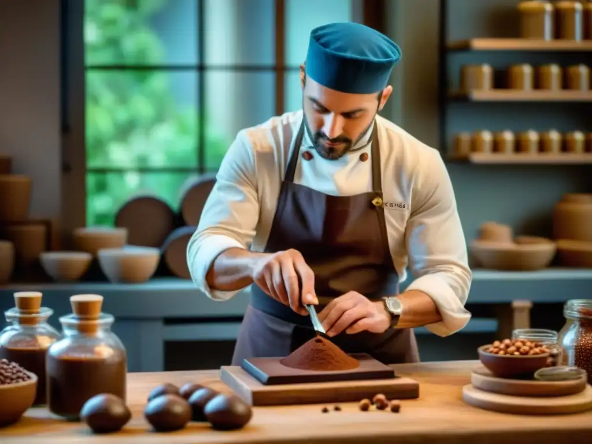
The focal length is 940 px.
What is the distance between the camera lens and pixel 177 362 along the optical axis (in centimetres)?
453

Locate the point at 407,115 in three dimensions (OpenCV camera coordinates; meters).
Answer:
(0.55, -0.52, 4.60)

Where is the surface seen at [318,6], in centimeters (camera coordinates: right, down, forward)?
(11, -110, 476)

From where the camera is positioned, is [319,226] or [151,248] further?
[151,248]

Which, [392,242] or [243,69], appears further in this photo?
[243,69]

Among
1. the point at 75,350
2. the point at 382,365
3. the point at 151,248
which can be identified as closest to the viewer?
the point at 75,350

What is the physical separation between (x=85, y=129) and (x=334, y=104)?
2.45m

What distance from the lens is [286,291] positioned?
7.27ft

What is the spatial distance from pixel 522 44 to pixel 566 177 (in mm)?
813

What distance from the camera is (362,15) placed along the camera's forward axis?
475cm

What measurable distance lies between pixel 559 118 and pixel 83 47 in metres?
2.43

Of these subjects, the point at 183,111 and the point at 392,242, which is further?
the point at 183,111

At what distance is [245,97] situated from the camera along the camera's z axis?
473cm

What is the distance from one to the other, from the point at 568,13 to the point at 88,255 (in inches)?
100

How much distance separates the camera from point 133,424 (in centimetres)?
183

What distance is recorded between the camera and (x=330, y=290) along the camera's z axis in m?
2.69

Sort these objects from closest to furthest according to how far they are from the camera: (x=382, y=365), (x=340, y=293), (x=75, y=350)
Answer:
(x=75, y=350), (x=382, y=365), (x=340, y=293)

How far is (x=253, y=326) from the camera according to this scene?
278cm

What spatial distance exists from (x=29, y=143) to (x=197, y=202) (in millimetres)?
839

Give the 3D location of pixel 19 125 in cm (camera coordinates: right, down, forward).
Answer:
(-129, -45, 438)

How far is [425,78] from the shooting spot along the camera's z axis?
462cm

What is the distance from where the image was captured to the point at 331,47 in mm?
2490

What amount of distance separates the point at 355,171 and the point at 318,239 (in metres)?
0.23
